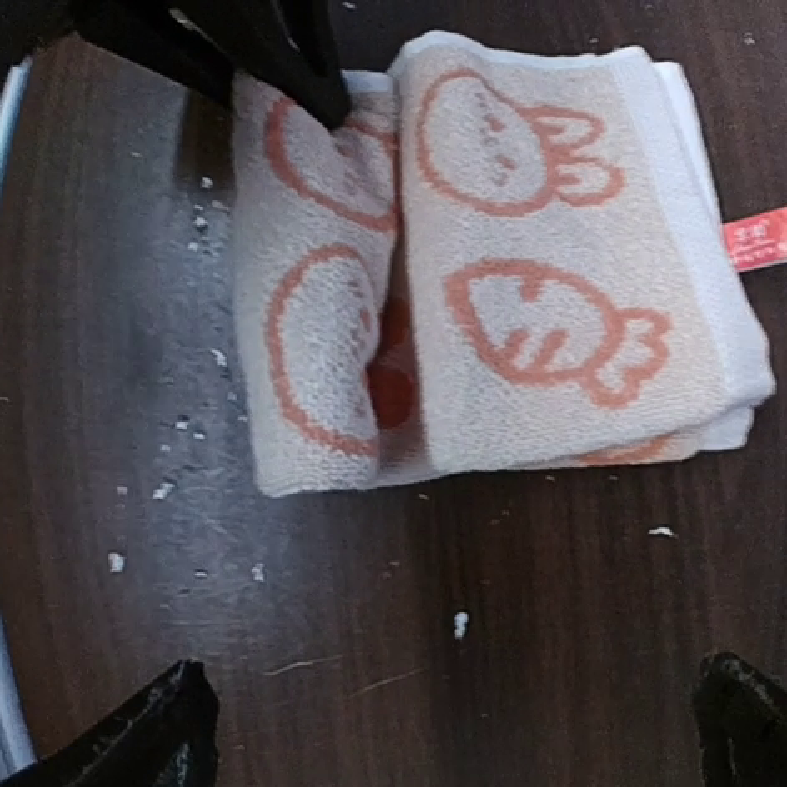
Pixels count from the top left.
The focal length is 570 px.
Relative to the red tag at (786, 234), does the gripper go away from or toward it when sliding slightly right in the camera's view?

Toward.

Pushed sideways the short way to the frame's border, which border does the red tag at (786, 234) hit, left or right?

Right.

